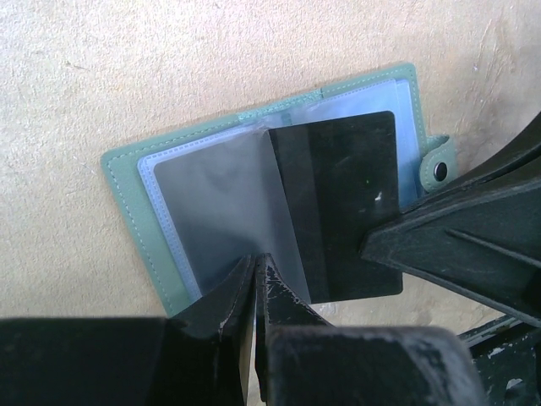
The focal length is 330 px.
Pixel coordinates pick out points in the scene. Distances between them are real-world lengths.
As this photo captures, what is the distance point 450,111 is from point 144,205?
17.7 centimetres

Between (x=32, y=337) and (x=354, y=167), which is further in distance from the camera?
(x=354, y=167)

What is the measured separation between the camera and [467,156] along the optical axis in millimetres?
203

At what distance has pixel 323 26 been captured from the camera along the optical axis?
6.10 inches

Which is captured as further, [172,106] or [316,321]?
[172,106]

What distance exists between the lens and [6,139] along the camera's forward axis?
118mm

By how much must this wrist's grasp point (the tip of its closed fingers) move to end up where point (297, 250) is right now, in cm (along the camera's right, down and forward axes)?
(1.9, -0.3, 1.0)

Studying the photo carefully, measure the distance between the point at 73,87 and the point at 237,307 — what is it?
0.10 m

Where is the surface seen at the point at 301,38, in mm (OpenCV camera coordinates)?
(12, -78, 152)

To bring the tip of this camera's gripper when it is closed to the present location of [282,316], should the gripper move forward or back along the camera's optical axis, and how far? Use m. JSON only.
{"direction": "back", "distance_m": 0.069}

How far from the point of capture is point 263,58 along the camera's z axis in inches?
5.79

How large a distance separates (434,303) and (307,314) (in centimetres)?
16.8

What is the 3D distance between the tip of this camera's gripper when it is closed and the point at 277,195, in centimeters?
3.1

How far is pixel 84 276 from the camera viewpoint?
0.14 meters

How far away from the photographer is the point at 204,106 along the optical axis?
141 mm

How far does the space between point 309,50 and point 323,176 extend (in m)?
0.06

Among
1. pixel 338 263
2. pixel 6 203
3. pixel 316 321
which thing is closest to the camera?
pixel 316 321

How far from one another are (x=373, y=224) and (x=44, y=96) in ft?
0.46

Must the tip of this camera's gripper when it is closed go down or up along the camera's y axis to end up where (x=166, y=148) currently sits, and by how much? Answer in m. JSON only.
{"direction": "up", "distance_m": 0.049}

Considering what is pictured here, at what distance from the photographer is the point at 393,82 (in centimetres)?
17.3

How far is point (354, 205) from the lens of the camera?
5.76 inches

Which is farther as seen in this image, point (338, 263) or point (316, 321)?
point (338, 263)

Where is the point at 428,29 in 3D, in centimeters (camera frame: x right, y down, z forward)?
(8.4, -9.6, 17.7)

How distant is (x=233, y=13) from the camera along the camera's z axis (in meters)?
0.14

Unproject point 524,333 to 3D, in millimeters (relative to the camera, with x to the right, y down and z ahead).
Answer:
(193, 99, 251)

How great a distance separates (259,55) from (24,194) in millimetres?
110

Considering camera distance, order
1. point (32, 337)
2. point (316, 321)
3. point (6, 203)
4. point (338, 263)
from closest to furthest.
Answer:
point (32, 337) < point (316, 321) < point (6, 203) < point (338, 263)
